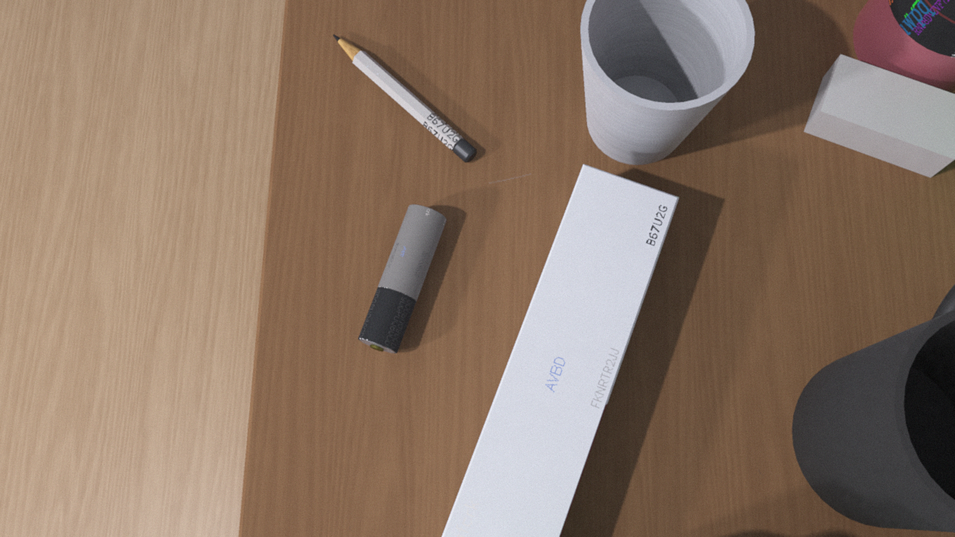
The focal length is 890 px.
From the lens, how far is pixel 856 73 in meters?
0.403

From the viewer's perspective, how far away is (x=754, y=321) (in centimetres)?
39.8

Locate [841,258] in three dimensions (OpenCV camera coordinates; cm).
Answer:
(16.5, -0.5, 40.4)

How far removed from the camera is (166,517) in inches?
46.98

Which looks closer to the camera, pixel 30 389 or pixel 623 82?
pixel 623 82

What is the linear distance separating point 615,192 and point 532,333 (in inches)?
2.78

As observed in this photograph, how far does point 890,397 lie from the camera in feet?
0.948

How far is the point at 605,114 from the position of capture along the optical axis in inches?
14.57

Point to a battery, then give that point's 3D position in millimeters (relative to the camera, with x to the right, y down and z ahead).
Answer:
[402,279], at (-33, 5, 388)

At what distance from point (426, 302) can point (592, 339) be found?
0.083 meters

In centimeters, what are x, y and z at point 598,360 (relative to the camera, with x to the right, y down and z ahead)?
(4.9, 3.7, 36.0)

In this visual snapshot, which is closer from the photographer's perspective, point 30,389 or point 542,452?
point 542,452

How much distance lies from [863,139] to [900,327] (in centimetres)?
8.6

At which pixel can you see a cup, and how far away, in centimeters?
[659,69], 41.7 centimeters

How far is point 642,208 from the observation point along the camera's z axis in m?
0.375

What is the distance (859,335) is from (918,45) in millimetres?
129

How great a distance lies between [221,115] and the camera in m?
1.341

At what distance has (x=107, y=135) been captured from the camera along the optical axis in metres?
1.337
